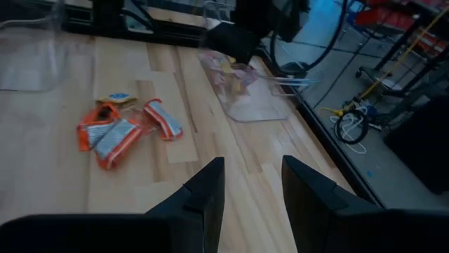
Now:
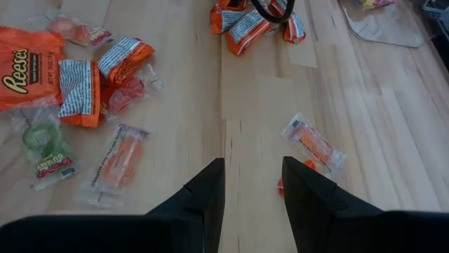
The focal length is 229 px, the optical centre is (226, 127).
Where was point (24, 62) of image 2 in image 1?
out of view
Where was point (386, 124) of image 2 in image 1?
[270, 199]
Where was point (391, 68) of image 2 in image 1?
[267, 142]
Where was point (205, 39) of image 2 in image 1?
[71, 159]
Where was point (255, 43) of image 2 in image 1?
[130, 150]
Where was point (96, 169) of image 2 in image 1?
out of view
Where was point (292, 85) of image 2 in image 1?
[172, 186]
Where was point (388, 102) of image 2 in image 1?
[269, 177]
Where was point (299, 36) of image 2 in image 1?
[175, 133]
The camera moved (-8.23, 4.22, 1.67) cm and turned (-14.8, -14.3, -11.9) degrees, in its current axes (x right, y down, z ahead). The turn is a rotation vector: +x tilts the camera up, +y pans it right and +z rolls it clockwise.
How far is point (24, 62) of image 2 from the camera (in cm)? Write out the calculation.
In image 1: out of view, so can't triangulate
Depth by eye ≈ 20.3 cm
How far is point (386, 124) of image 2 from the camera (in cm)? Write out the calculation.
In image 1: (270, 199)
Lens distortion: small
Without the rotation = (270, 199) rotated by (14.8, 14.3, 11.9) degrees = (319, 154)
Shift in x = 319 − 386 = -67 px
Pixels from centre = 319 − 226 = 93 px
Depth = (focal length × move right − pixels from centre × move ahead) ÷ shift = (229 × (-8.23) − 93 × 1.67) ÷ (-67) = (-1884.67 − 155.31) ÷ (-67) = -2039.98 ÷ (-67) = 30.4 cm
